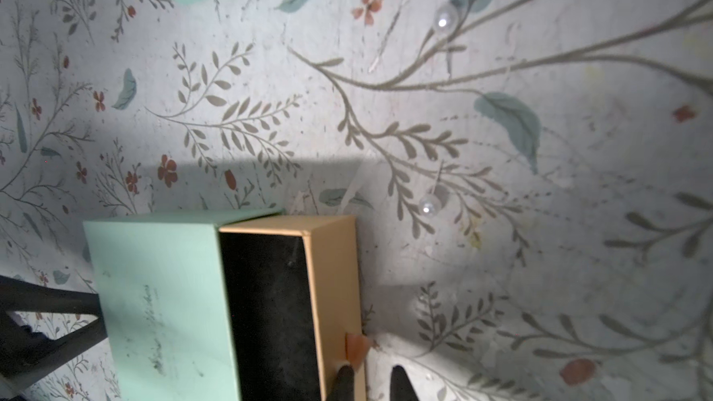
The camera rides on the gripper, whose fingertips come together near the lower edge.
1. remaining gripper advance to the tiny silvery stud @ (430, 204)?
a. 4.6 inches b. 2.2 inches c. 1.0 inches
c
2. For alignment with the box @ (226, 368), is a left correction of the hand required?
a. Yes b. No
a
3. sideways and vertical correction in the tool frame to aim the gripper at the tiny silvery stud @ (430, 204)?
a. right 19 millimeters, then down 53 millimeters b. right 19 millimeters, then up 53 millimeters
b
